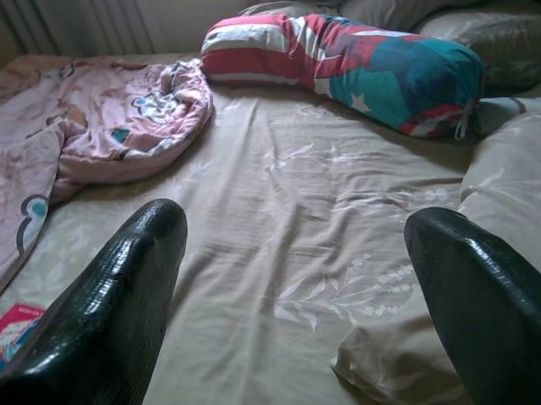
Relative to the camera, the spot at pixel (179, 321) sits at a depth of 18 inches.
In this image, the depth of the spot at pixel (398, 269) is roughly 20 inches.
The segment joining the spot at pixel (398, 269) and the spot at pixel (179, 321) has a length of 13 inches.
From the lens, the spot at pixel (202, 125) is about 33 inches away.
The spot at pixel (65, 213) is at a depth of 26 inches.
The spot at pixel (261, 120) has a depth from the camera of 35 inches.
